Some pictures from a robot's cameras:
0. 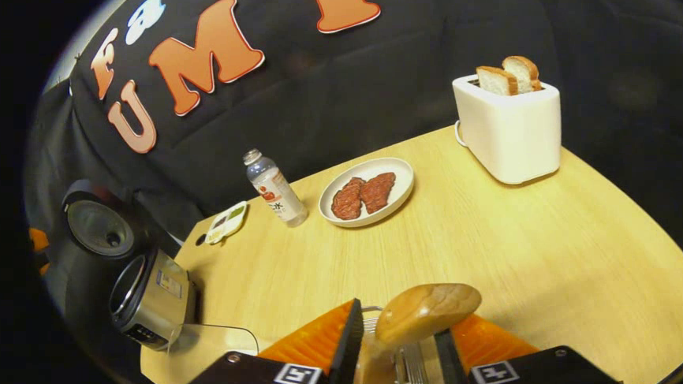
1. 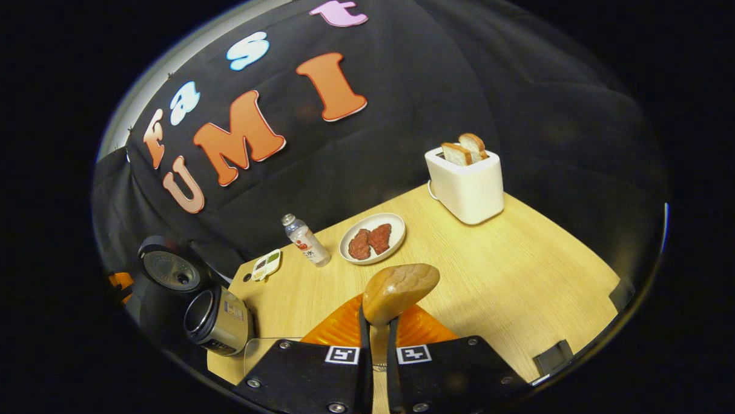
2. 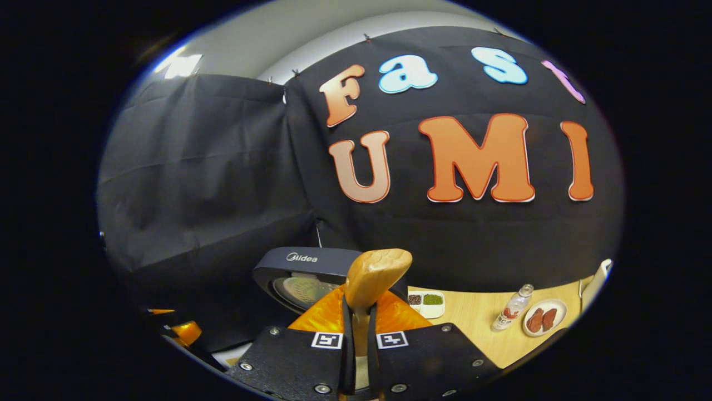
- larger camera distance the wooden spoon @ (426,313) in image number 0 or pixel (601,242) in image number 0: Pixel (601,242) in image number 0.
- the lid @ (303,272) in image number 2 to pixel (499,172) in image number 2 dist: 58.9 cm.
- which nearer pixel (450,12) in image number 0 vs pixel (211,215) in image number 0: Pixel (450,12) in image number 0.
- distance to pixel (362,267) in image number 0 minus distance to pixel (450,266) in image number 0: 7.6 cm.
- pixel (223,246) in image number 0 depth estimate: 65.3 cm.
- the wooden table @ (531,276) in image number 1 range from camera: 22.4 cm.
